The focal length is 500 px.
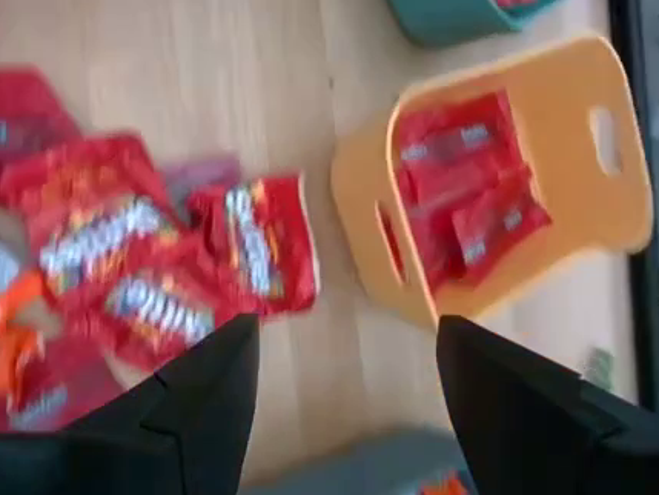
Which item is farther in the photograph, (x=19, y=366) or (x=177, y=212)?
(x=177, y=212)

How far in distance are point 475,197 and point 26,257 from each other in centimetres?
27.5

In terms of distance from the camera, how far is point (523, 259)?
1.171ft

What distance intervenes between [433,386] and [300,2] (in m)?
0.266

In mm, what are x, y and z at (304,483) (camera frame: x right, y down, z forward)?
(-14, 131, 277)

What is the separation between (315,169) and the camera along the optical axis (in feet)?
0.998

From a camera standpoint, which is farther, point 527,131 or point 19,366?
point 527,131

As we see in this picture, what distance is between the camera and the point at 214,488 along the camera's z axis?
7.2 cm

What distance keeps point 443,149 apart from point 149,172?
196 mm

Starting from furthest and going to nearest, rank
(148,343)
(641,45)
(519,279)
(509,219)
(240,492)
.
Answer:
(641,45) → (509,219) → (519,279) → (240,492) → (148,343)

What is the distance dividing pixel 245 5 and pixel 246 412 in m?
0.256

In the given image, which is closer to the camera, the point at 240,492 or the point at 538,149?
the point at 240,492

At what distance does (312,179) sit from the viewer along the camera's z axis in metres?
0.303

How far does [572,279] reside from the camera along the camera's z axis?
0.431 meters

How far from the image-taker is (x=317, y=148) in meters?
0.305

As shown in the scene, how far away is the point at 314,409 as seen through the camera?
30.4 centimetres

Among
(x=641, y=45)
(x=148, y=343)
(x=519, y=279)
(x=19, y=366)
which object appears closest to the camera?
(x=19, y=366)

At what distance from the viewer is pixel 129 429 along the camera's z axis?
0.057 metres

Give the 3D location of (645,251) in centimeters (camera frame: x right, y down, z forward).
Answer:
(28.6, 0.3, 46.5)

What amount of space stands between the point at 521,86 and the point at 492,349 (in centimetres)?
32.7

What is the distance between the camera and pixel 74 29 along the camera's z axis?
0.773 ft

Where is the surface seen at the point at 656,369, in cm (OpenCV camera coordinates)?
(30.0, 11.2, 47.3)

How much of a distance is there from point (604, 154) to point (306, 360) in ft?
0.814
